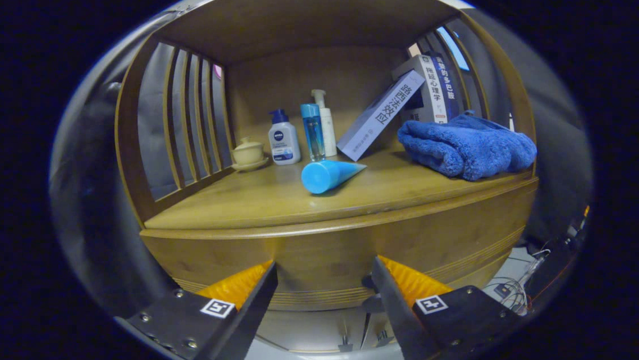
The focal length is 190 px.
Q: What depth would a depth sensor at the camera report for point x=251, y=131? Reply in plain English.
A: I'd estimate 470 millimetres.
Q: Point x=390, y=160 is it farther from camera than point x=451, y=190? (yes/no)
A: yes
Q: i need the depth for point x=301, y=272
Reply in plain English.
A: Roughly 141 millimetres.
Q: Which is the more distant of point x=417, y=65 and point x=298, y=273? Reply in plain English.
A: That's point x=417, y=65.
